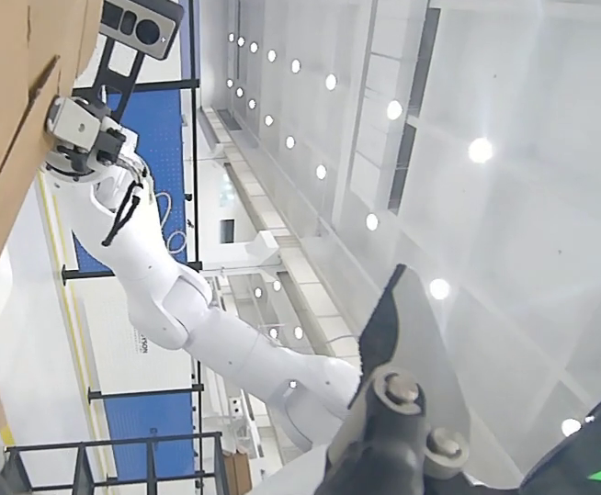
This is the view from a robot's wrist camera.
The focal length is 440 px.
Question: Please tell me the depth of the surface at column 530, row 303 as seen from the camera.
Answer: 396.2 cm

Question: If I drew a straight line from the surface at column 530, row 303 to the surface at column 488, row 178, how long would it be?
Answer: 104.5 cm

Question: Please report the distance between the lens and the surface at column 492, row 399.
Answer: 436.3 cm

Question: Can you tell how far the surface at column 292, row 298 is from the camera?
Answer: 624.2 cm

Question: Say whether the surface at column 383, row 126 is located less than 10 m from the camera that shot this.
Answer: yes

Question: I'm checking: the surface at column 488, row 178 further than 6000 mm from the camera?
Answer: no

